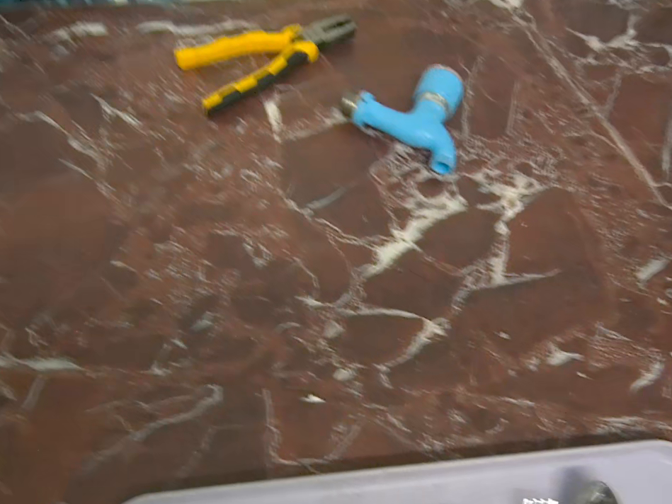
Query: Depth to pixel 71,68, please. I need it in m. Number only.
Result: 0.445
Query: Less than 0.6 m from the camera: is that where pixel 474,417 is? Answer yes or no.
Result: Yes
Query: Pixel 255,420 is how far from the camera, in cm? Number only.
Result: 30.5
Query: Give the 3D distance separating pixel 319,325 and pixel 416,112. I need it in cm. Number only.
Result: 19.4
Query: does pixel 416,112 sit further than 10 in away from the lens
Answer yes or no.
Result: Yes
